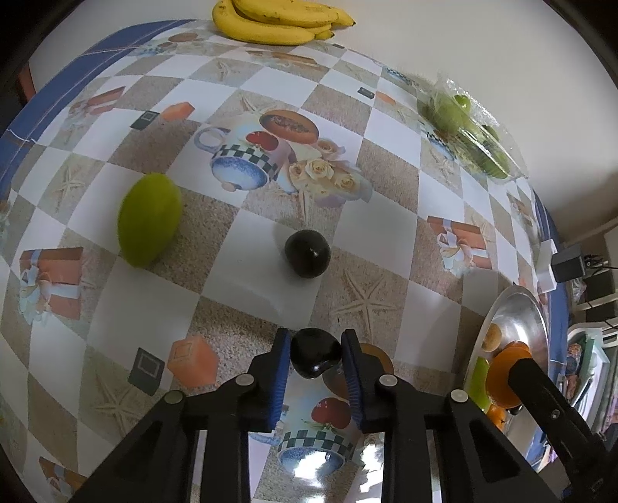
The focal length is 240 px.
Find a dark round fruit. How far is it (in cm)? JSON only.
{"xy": [308, 250], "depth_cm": 13.0}
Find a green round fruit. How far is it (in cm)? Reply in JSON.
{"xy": [462, 100], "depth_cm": 24.8}
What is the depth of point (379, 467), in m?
0.128
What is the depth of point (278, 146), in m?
0.168
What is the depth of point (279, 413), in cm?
7.6
